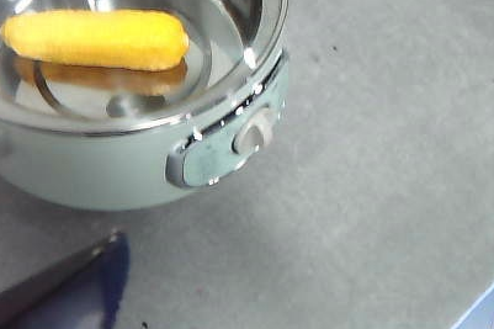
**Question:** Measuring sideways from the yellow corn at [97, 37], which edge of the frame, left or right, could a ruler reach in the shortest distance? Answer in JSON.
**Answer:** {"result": "left"}

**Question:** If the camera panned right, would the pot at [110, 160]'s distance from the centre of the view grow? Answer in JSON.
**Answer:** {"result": "yes"}

